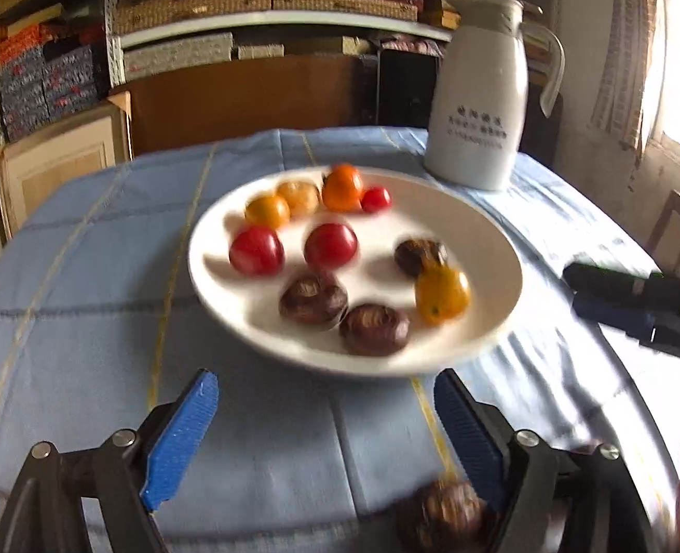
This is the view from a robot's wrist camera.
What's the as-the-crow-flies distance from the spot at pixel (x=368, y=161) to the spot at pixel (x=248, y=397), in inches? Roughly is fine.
~15 in
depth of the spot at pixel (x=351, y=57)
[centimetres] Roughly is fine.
~94 cm
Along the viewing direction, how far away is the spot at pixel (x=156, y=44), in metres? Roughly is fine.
~0.74 m
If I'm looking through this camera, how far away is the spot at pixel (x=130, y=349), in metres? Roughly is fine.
~0.18 m
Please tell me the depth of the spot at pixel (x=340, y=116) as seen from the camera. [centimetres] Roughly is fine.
~106 cm
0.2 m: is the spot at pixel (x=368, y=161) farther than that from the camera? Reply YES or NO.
YES
